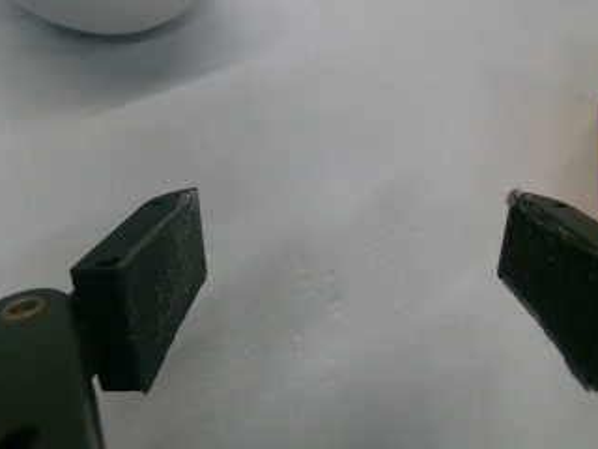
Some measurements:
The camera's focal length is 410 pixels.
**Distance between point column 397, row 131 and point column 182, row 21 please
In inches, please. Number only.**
4.1

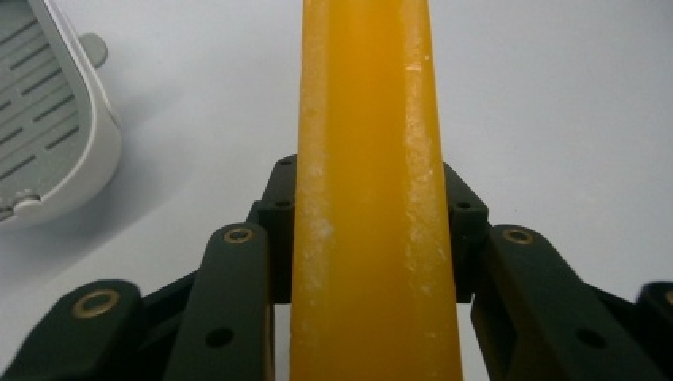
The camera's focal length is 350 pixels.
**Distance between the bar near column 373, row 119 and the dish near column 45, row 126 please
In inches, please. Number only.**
6.6

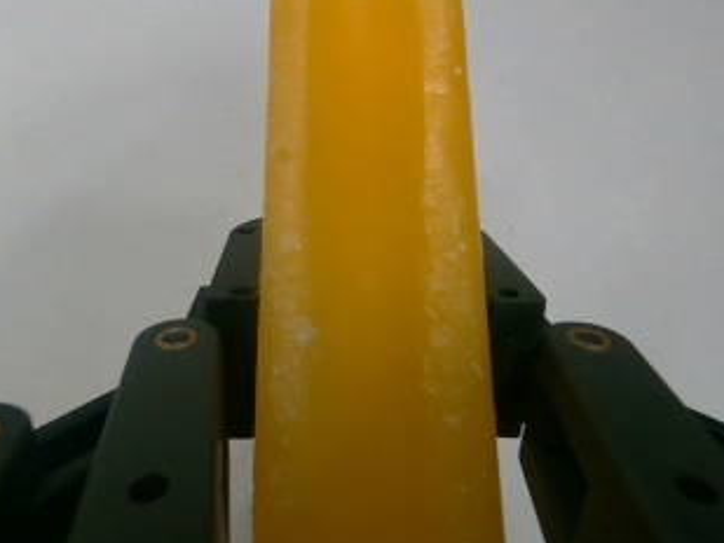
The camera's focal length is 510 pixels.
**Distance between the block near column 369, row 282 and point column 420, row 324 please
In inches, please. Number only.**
0.4

